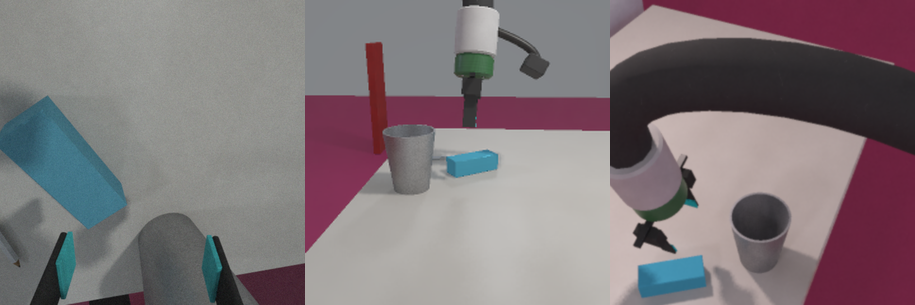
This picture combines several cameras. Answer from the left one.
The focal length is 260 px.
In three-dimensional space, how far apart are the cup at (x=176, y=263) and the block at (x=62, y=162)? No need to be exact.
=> 11 cm
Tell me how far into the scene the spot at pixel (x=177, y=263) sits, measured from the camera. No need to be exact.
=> 19 cm
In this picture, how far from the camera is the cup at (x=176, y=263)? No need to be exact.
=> 19 cm
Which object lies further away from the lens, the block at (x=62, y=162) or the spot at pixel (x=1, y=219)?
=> the spot at pixel (x=1, y=219)
